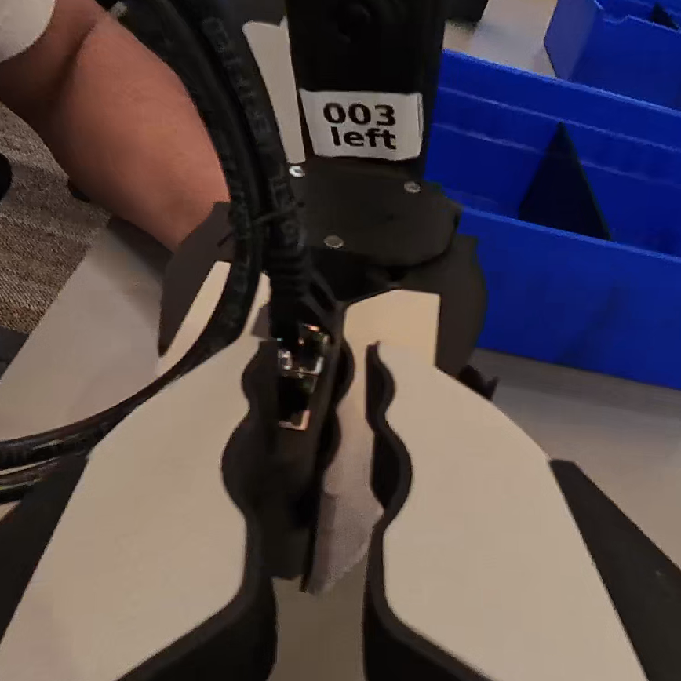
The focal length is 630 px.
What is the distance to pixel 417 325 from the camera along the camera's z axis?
0.18 meters

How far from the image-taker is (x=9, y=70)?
0.37 meters

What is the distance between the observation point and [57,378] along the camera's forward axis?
1.059 feet

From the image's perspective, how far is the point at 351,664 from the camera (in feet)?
0.84

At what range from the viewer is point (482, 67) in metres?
0.49

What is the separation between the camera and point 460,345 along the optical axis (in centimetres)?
17.6

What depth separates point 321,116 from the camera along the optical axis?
0.22m

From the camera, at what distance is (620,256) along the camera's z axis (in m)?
0.35

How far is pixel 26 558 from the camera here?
7.3cm
